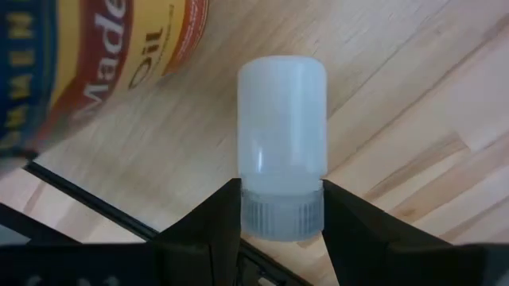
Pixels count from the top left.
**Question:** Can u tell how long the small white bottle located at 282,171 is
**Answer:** 2.4 inches

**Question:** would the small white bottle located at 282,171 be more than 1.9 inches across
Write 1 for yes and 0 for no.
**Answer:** 0

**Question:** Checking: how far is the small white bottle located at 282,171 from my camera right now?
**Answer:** 3.3 inches

